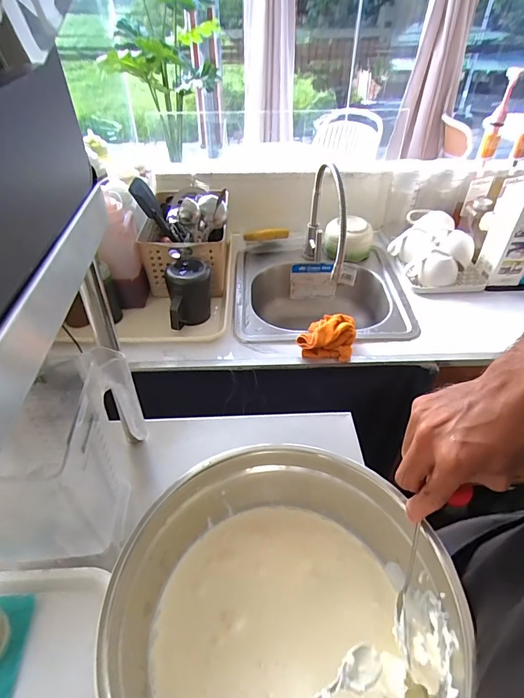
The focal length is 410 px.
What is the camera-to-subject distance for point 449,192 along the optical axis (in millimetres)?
972

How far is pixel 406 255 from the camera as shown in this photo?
3.044 feet

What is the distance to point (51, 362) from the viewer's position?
0.42 metres

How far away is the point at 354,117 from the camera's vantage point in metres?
2.05

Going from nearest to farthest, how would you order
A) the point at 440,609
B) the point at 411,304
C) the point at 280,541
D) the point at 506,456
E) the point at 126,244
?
the point at 506,456 → the point at 440,609 → the point at 280,541 → the point at 126,244 → the point at 411,304

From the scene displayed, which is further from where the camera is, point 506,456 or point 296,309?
point 296,309

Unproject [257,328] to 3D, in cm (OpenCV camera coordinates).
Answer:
(-0.8, -4.1, 81.7)

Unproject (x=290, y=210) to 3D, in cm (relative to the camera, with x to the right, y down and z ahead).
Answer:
(7.2, -34.8, 103.1)

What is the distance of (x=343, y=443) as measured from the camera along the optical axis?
1.969 feet

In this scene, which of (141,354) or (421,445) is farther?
(141,354)

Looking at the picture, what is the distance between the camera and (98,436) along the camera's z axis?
402mm

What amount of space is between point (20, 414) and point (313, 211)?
0.72 meters

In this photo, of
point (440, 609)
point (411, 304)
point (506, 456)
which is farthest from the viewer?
point (411, 304)

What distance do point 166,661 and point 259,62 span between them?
224.6cm

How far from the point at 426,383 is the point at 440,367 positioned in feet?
0.13

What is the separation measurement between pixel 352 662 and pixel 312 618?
0.07 m

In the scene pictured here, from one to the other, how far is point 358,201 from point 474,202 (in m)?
0.26

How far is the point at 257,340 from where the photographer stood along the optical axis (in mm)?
792

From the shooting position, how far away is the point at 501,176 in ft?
3.18

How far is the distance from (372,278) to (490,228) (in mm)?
265

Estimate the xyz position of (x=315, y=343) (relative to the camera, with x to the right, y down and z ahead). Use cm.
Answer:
(9.4, -0.9, 72.1)

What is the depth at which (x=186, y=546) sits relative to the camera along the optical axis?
0.42 m
